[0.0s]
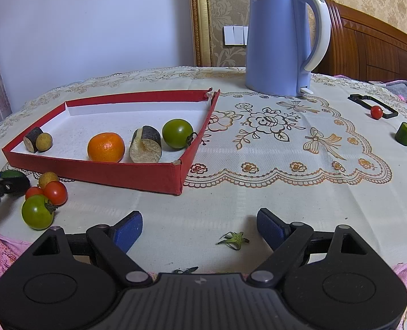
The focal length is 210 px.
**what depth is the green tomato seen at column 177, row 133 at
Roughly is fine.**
9 inches.

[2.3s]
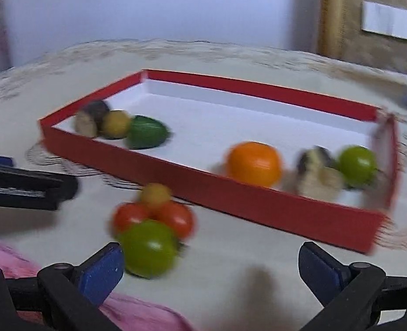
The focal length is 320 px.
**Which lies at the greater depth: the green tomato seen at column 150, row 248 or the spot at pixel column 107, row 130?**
Looks like the spot at pixel column 107, row 130.

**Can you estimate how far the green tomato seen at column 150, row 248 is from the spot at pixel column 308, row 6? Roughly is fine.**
Estimated: 38 inches.

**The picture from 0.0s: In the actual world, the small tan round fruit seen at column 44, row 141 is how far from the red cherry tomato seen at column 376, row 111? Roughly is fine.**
Around 23 inches, point to point.

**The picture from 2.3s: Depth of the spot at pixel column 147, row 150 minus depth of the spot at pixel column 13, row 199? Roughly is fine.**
6 inches behind.

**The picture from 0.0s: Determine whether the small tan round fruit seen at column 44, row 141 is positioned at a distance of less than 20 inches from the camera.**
yes

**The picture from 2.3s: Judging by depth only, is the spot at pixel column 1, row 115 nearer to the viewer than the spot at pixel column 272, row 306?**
no

